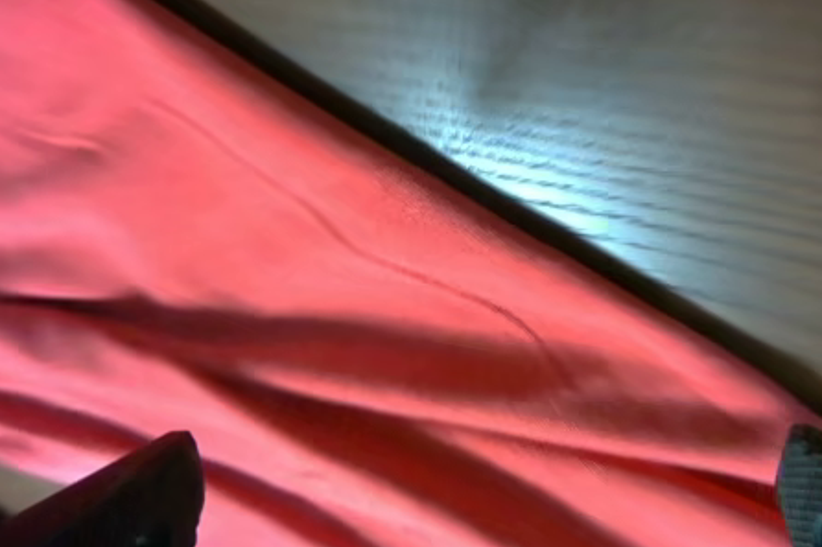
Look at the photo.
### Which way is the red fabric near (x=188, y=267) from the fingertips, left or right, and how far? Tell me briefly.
Roughly 91 mm left for the red fabric near (x=188, y=267).

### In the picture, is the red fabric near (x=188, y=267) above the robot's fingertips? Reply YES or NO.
YES.

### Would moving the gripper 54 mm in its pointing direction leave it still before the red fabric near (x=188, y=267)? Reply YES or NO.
YES

